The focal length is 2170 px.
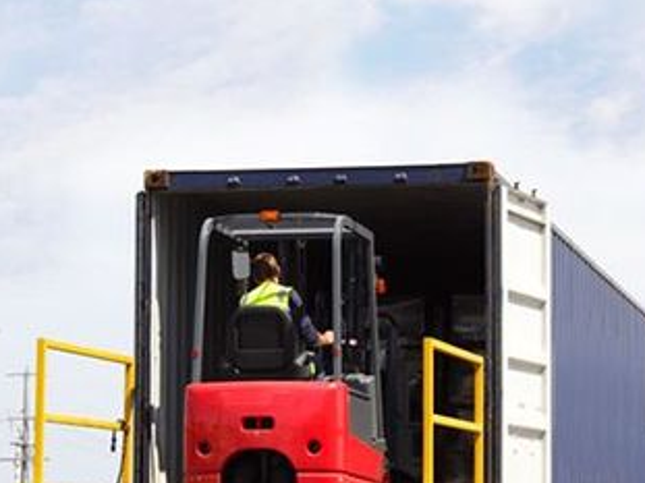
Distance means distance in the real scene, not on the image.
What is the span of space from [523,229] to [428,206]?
1.31 m

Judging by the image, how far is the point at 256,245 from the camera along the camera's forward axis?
15663mm

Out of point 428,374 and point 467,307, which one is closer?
point 428,374

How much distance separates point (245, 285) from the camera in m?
15.5

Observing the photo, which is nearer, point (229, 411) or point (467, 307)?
point (229, 411)

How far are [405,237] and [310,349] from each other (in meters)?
3.21

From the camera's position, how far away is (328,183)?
15.4m

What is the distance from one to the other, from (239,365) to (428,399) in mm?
1579

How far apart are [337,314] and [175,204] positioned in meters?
2.09

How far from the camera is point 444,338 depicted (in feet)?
62.4

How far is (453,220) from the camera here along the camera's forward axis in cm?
1728

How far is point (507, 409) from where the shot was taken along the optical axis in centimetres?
1508

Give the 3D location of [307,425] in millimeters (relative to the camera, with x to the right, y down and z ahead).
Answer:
(-94, 1199, 14106)

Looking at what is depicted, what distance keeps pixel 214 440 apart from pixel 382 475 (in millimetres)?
1412

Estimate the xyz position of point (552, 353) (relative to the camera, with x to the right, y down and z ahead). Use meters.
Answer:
(1.74, 0.85, 16.36)

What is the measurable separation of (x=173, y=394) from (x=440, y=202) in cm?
253

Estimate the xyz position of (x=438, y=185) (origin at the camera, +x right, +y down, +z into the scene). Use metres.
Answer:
(0.81, -0.39, 15.21)

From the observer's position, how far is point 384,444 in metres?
15.3

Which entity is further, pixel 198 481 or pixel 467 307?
pixel 467 307

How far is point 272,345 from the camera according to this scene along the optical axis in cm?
1451

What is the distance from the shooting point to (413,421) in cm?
1675
